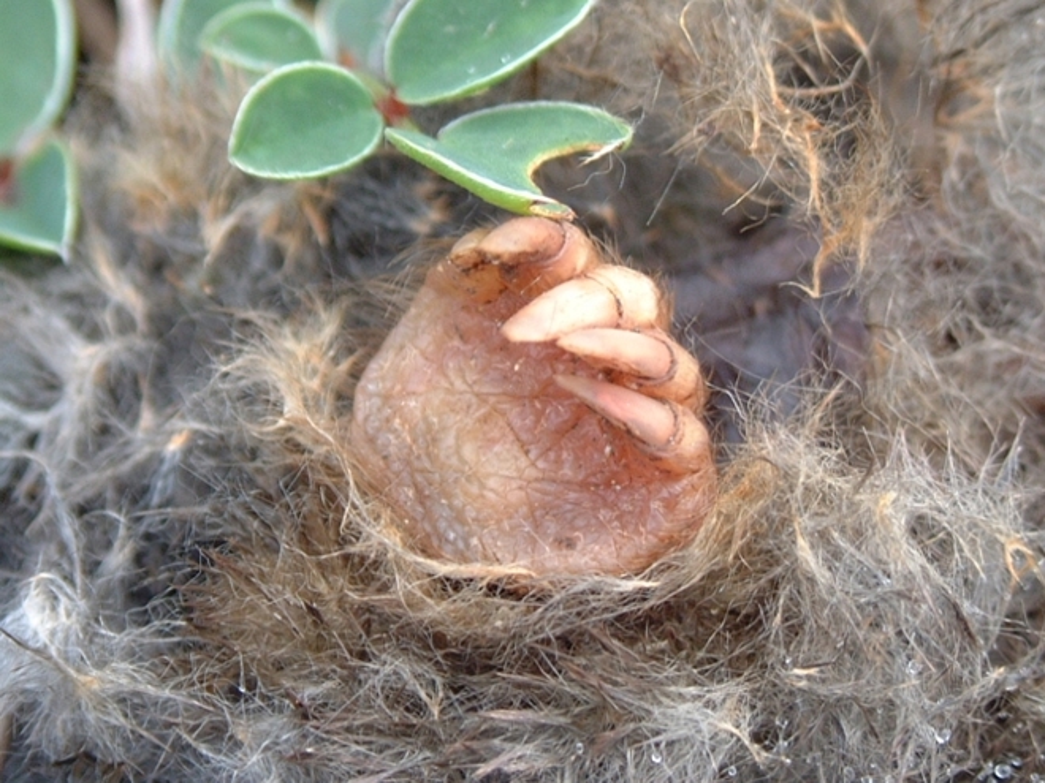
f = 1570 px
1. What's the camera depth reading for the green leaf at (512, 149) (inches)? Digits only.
2.8
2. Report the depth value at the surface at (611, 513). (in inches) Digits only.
2.7
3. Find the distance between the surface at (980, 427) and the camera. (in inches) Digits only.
2.9
